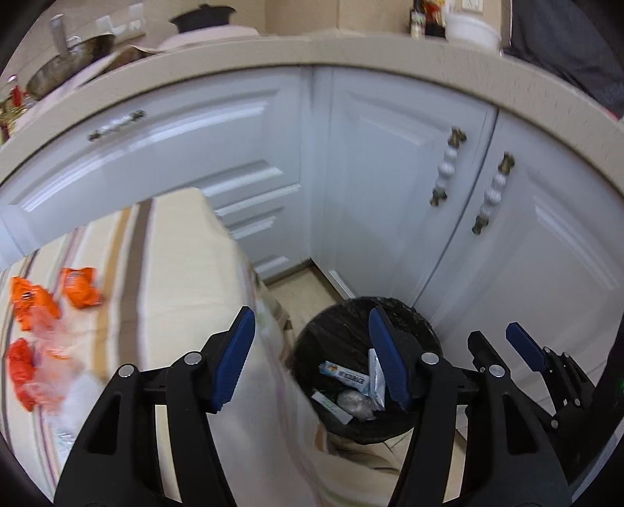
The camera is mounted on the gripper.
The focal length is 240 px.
What's the depth to the spot at pixel x=176, y=72?
about 27.8 centimetres

From the camera's point of view, is the black-lined trash bin at x=421, y=323 or the beige countertop at x=351, y=51 farther away?
the black-lined trash bin

Depth reading at the striped tablecloth at x=171, y=273?
about 19.9 centimetres

What depth does the camera see the spot at pixel x=402, y=276 at?
about 47.2 centimetres

Which one is more distant from the lens: the spot at pixel x=164, y=179 or the spot at pixel x=393, y=387?
the spot at pixel x=164, y=179

Which is further off, the spot at pixel x=452, y=151 or the spot at pixel x=151, y=342?
the spot at pixel x=452, y=151

